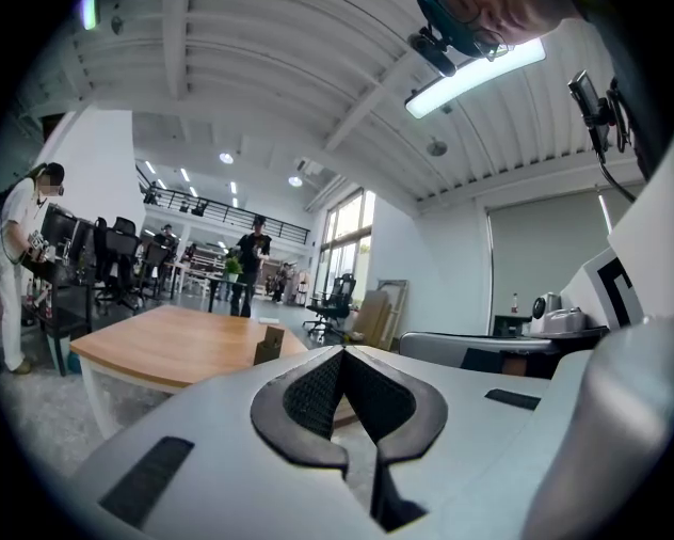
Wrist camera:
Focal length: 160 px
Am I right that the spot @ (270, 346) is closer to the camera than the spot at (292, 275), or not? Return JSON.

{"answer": true}

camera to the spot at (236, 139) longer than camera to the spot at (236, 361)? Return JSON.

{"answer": true}

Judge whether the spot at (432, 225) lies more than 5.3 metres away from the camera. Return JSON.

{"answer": false}

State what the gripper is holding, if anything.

Nothing

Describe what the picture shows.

A fisheye view past a gripper shows a large white-ceilinged room with a wooden-topped table, black office chairs, and several people in the background.

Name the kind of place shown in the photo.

A large indoor workshop or office

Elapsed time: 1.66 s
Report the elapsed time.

The elapsed time is 1.66 s.

